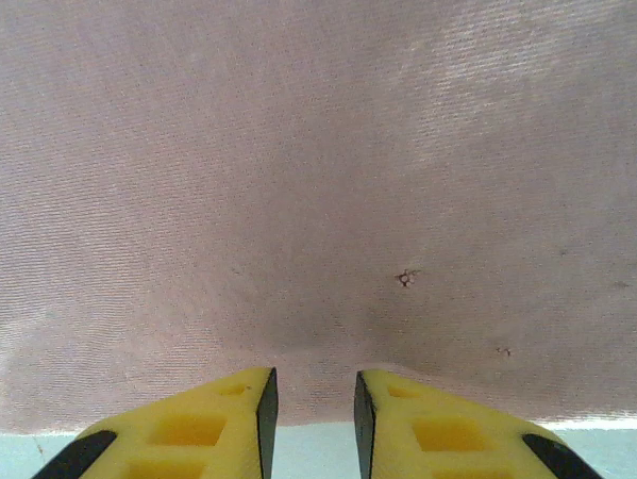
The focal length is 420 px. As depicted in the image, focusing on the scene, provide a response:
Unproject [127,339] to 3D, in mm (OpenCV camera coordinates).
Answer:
(-50, 26, 107)

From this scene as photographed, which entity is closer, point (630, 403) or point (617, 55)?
point (617, 55)

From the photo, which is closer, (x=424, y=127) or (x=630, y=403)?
(x=424, y=127)

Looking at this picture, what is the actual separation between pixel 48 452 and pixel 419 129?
0.494 ft

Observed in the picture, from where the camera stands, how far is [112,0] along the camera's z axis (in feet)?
0.238

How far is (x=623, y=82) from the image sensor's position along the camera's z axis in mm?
69

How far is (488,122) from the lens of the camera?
0.074 m

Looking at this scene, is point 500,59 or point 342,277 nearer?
point 500,59

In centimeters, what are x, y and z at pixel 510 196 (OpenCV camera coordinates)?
(3.6, -0.8, 7.9)

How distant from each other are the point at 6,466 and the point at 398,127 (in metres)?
0.168

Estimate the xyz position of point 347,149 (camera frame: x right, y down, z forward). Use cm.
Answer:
(0.5, -1.7, 7.9)

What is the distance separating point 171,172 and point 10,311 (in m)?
0.065

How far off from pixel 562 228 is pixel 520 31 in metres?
0.037

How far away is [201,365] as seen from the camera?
10.8 cm

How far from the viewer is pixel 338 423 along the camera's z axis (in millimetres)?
111

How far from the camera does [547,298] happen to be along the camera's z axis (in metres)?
0.088

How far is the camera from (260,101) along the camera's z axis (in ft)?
0.253

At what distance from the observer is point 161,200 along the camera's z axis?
0.089 meters

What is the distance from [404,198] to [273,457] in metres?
0.086

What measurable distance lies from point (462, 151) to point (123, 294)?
0.273ft

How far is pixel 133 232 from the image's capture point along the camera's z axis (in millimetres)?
93
